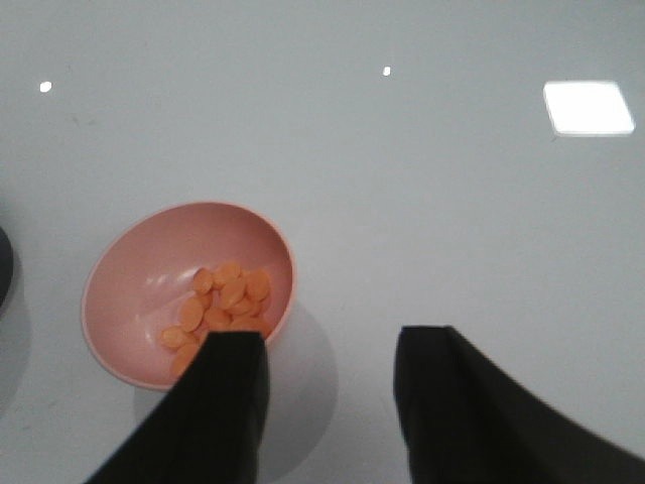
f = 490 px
The distance between the lens and the surface at column 110, row 159 is 46.0 cm.
Looking at the surface at column 407, row 63 and the surface at column 15, row 19, the one further back is the surface at column 15, row 19.
In camera coordinates, the surface at column 479, row 333 has a depth of 33.9 cm.
Looking through the camera, the surface at column 240, row 175 is about 43.7 cm away.
The surface at column 487, row 143 has a depth from the camera of 43.9 cm.
